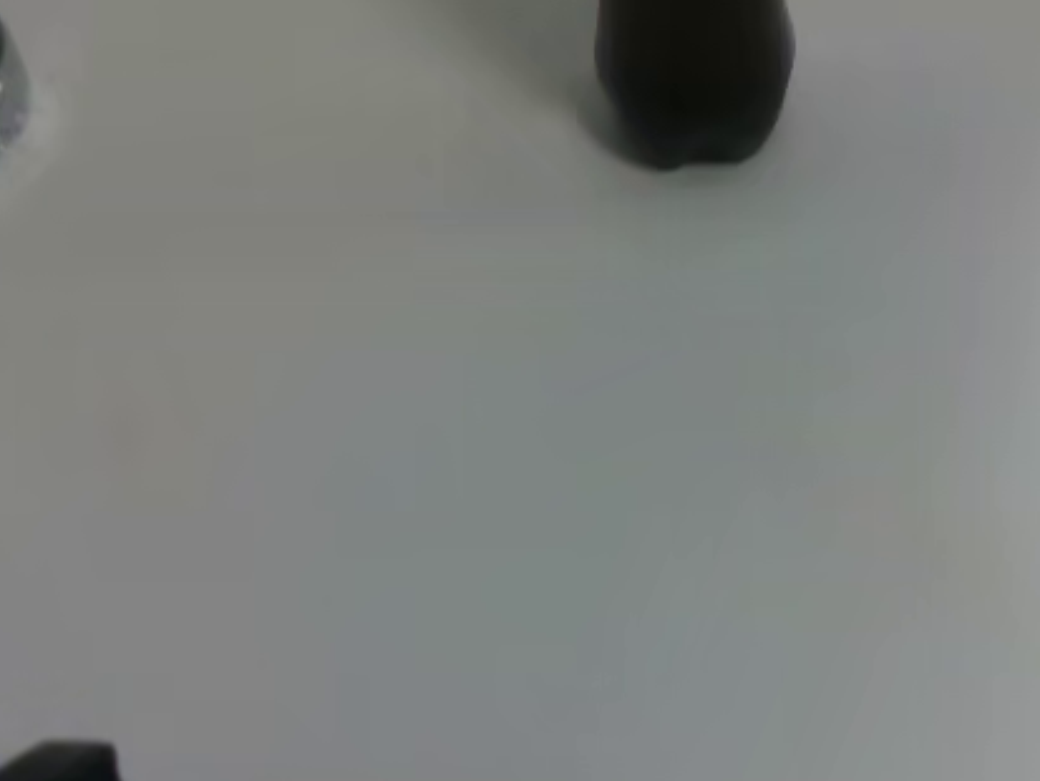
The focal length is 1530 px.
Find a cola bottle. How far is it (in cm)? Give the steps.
Pixel: (691, 18)
Edges: (598, 20), (786, 7)
Size in the image = √((786 - 598)² + (20 - 7)²) = 188 px
True size ≈ 5.7 cm
Depth = focal length × true size / size in the image = 1530 × 5.7 / 188 = 46.4 cm
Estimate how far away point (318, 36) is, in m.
0.541
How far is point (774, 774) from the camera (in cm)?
38.6
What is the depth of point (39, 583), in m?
0.418
